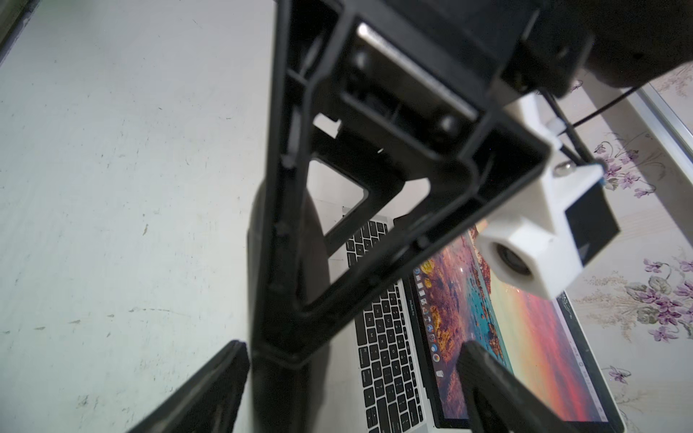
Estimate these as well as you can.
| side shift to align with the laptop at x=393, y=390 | right by 12 mm |
